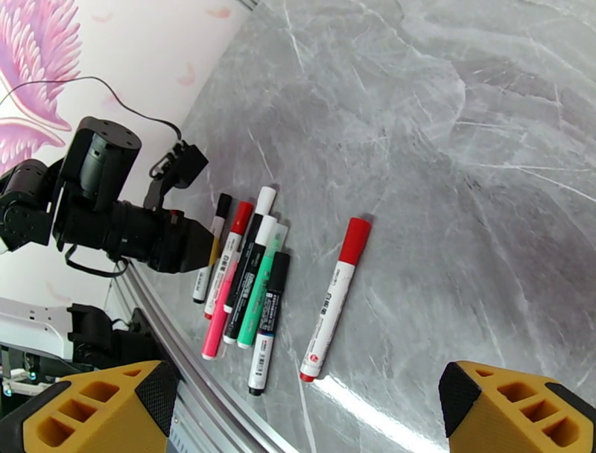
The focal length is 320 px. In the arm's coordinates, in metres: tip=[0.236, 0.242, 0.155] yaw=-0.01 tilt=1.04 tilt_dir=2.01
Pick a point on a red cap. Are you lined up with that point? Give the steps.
Red cap: pixel (356, 241)
Spot straight below the gripper: (433, 360)
Error right in the image ≈ -0.052 m
Error up in the image ≈ 0.102 m
Image right, in the arm's axes = (cos(yaw), sin(yaw)) = (cos(-0.01), sin(-0.01)) = (1.000, -0.010)
Image up, in the arm's axes = (-sin(yaw), cos(yaw)) = (0.010, 1.000)
Move = error right × image right + error up × image up = -0.052 × (1.000, -0.010) + 0.102 × (0.010, 1.000) = (-0.051, 0.103) m
Goal = tip + move = (0.236, 0.242) + (-0.051, 0.103) = (0.185, 0.345) m
Length of the move = √((-0.051)² + 0.103²) = 0.115 m
Lined up (within 0.02 m)? 0.115 ≥ 0.02, so no
